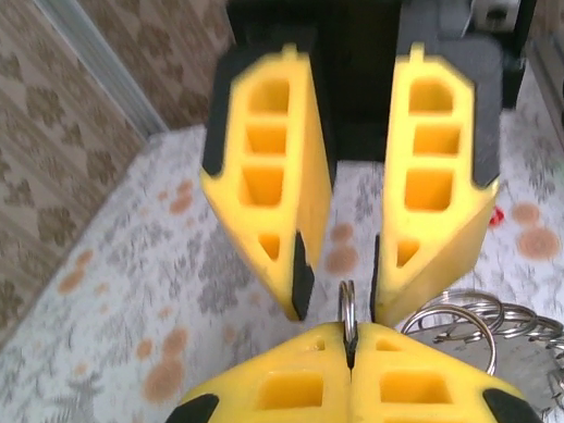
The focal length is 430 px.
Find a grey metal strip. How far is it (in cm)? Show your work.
Position in the image: (117, 77)
Endpoints: (66, 39), (91, 19)
Size in the image = √((91 - 66)² + (39 - 19)²) = 32 px
Real size ≈ 5.5 cm
Distance = focal length · real size / size in the image = 430 · 5.5 / 32 = 73.9 cm
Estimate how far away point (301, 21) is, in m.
0.12
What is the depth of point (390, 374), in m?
0.07
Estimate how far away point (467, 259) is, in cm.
10.4
